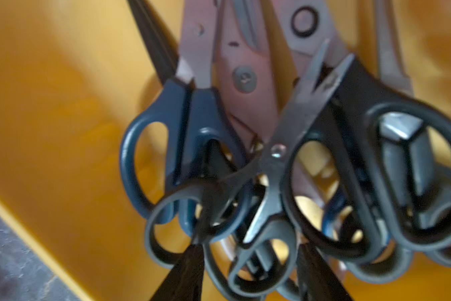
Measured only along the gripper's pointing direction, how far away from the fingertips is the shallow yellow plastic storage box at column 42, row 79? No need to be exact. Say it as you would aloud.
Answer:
forty-two millimetres
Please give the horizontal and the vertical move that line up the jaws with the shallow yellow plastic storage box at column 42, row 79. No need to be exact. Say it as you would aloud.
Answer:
left by ninety-eight millimetres / up by sixty millimetres
